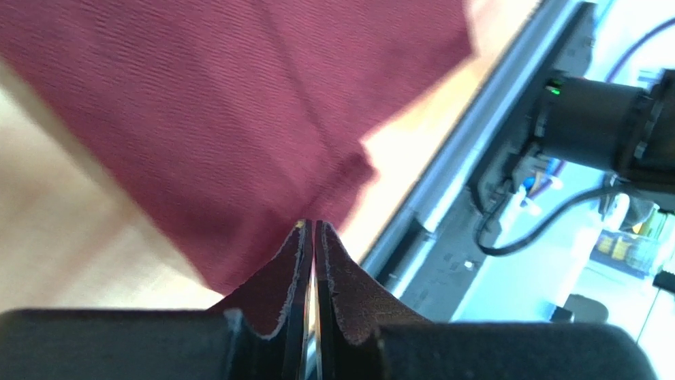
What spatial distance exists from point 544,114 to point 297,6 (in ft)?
0.797

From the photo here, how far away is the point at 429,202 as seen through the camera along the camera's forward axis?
0.937 ft

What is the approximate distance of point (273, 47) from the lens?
15.1cm

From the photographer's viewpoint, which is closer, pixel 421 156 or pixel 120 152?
pixel 120 152

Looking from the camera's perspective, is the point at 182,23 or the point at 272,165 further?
the point at 272,165

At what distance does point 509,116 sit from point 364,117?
16.5 cm

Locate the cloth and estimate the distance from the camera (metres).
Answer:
(283, 132), 0.167 metres

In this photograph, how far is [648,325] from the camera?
11.327 ft

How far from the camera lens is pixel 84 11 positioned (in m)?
0.103

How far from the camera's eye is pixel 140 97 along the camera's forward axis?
0.396 ft

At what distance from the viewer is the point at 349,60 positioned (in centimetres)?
18.2

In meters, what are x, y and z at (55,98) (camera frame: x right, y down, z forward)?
(-0.070, -0.023, 0.105)

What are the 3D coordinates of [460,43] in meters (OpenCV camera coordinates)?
(0.067, -0.081, 0.245)

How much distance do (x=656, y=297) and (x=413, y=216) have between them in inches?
162.49

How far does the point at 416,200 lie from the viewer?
272 millimetres

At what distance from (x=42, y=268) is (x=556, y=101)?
13.00 inches

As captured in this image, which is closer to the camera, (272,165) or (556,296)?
(272,165)

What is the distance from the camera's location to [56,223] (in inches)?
4.56
